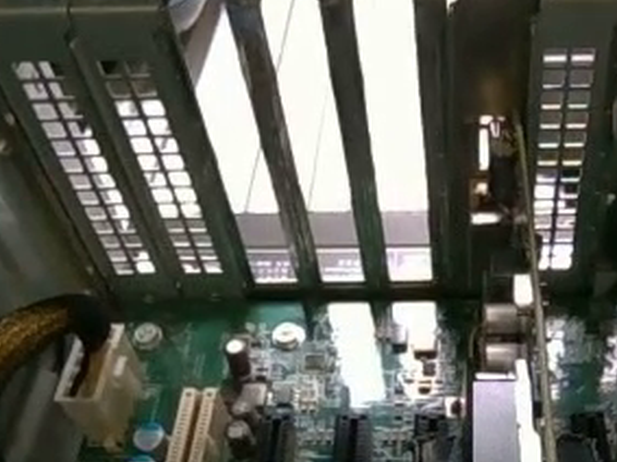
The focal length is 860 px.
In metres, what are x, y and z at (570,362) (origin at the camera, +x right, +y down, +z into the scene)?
(0.074, 0.038, 0.240)

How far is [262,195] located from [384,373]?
0.085 m

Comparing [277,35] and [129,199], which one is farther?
[277,35]

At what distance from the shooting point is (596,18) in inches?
6.92

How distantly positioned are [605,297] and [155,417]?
0.133 m

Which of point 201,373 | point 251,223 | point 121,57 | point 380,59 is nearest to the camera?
point 121,57

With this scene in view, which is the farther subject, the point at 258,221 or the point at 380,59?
the point at 380,59

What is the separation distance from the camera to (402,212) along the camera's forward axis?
287mm

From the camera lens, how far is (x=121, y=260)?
263 millimetres

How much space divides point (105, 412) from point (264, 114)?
0.090 meters

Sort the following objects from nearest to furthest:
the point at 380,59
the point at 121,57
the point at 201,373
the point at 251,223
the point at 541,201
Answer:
1. the point at 121,57
2. the point at 541,201
3. the point at 201,373
4. the point at 251,223
5. the point at 380,59

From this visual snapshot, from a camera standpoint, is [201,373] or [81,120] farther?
[201,373]

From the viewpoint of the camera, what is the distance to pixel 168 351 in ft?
0.870

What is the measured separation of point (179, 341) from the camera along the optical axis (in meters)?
0.267

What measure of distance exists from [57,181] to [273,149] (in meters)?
0.059

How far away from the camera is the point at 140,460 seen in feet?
0.774

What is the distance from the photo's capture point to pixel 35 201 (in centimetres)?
24.0

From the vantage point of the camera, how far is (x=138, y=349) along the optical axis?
10.50 inches

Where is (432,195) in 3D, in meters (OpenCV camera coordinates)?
(0.033, -0.010, 0.228)

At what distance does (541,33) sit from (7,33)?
0.120 metres

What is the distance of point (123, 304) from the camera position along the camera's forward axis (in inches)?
10.91

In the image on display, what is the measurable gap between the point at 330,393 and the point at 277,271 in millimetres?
42

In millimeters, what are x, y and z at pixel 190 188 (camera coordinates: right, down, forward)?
(-31, -12, 237)
